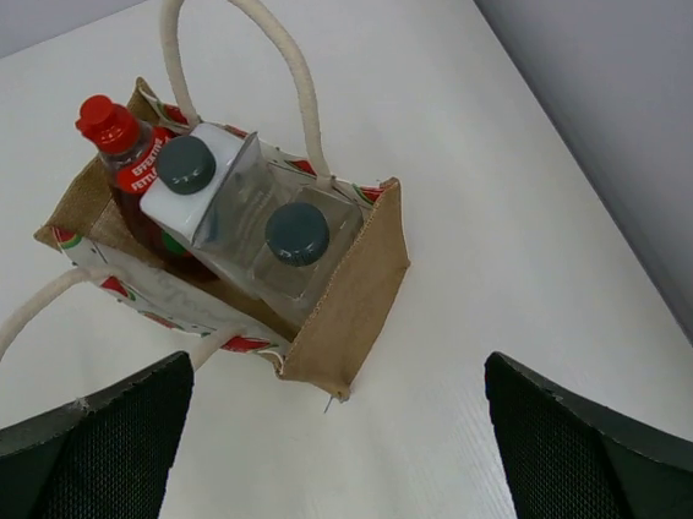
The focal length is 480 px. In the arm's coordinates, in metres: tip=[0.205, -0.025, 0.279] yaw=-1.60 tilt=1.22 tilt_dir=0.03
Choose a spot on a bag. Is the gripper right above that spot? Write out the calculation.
Bag: pixel (321, 353)
Going straight down, the gripper lands at: (385, 426)
Error right in the image ≈ -0.033 m
Error up in the image ≈ 0.036 m
Image right, in the arm's axes = (cos(yaw), sin(yaw)) = (cos(-1.60), sin(-1.60)) = (-0.029, -1.000)
Image up, in the arm's axes = (-sin(yaw), cos(yaw)) = (1.000, -0.029)
Move = error right * image right + error up * image up = -0.033 * (-0.029, -1.000) + 0.036 * (1.000, -0.029) = (0.037, 0.032) m
Goal = tip + move = (0.205, -0.025) + (0.037, 0.032) = (0.242, 0.007) m
Length of the move = sqrt(0.037^2 + 0.032^2) = 0.049 m
Lined up (within 0.02 m)? 0.049 >= 0.02, so no
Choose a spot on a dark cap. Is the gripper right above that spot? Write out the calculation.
Dark cap: pixel (185, 160)
Going straight down, the gripper lands at: (385, 426)
Error right in the image ≈ -0.108 m
Error up in the image ≈ 0.144 m
Image right, in the arm's axes = (cos(yaw), sin(yaw)) = (cos(-1.60), sin(-1.60)) = (-0.029, -1.000)
Image up, in the arm's axes = (-sin(yaw), cos(yaw)) = (1.000, -0.029)
Move = error right * image right + error up * image up = -0.108 * (-0.029, -1.000) + 0.144 * (1.000, -0.029) = (0.147, 0.104) m
Goal = tip + move = (0.205, -0.025) + (0.147, 0.104) = (0.352, 0.079) m
Length of the move = sqrt(0.147^2 + 0.104^2) = 0.180 m
Lined up (within 0.02 m)? 0.180 >= 0.02, so no
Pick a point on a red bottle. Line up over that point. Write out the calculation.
Red bottle: pixel (129, 142)
Going straight down, the gripper lands at: (385, 426)
Error right in the image ≈ -0.145 m
Error up in the image ≈ 0.157 m
Image right, in the arm's axes = (cos(yaw), sin(yaw)) = (cos(-1.60), sin(-1.60)) = (-0.029, -1.000)
Image up, in the arm's axes = (-sin(yaw), cos(yaw)) = (1.000, -0.029)
Move = error right * image right + error up * image up = -0.145 * (-0.029, -1.000) + 0.157 * (1.000, -0.029) = (0.161, 0.140) m
Goal = tip + move = (0.205, -0.025) + (0.161, 0.140) = (0.366, 0.115) m
Length of the move = sqrt(0.161^2 + 0.140^2) = 0.213 m
Lined up already (within 0.02 m)? 0.213 >= 0.02, so no
